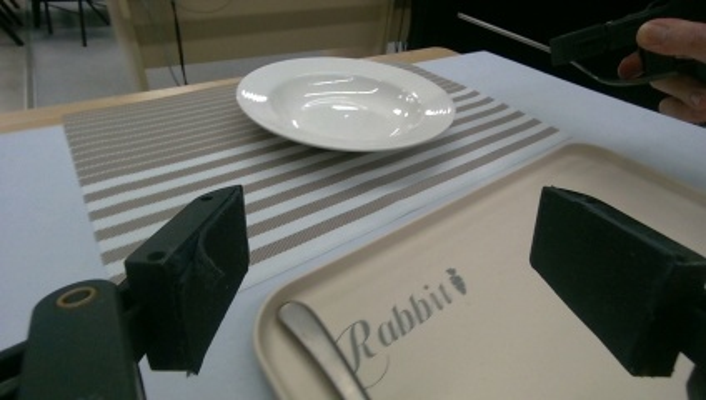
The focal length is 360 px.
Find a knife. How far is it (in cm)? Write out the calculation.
Position in the image: (300, 320)
Edge pixels: (314, 360), (335, 344)
Size in the image = √((335 − 314)² + (360 − 344)²) = 26 px
Actual size ≈ 1.3 cm
Depth = focal length × actual size ÷ size in the image = 360 × 1.3 ÷ 26 = 18.0 cm
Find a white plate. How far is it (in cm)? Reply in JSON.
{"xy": [352, 104], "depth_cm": 40.9}
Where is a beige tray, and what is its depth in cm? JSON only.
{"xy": [502, 345], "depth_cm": 19.5}
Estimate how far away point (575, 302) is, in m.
0.088
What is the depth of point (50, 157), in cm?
29.5
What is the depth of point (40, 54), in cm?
235.7
